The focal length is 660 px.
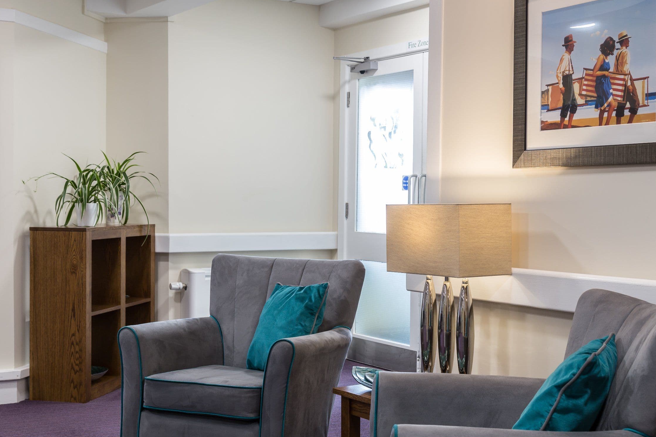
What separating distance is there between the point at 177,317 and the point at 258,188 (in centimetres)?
108

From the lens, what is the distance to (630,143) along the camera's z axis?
6.75ft

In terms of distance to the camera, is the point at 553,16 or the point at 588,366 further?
the point at 553,16

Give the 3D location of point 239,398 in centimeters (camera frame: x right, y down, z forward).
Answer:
(-32, 65, 237)

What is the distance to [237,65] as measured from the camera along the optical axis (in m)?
4.68

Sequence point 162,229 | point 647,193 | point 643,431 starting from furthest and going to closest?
point 162,229, point 647,193, point 643,431

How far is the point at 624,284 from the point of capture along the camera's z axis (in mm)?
2027

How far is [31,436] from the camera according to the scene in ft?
10.5

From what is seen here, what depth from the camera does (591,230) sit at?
2.18m

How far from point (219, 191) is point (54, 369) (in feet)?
5.23

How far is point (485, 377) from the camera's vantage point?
196cm

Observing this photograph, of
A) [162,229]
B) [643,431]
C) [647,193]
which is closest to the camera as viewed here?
[643,431]

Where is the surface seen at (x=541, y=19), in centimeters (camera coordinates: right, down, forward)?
(76, -71, 233)

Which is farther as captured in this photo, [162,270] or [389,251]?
[162,270]

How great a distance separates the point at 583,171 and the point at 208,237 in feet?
9.42

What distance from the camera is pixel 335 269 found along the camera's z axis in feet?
9.38

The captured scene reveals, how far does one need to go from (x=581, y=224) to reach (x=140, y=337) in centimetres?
169

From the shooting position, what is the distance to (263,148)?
479cm

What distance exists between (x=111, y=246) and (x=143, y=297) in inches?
19.1

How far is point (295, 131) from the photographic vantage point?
490 centimetres

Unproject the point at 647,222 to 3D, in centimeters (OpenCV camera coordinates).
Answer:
(99, 1, 204)

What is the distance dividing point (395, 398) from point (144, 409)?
1.12m
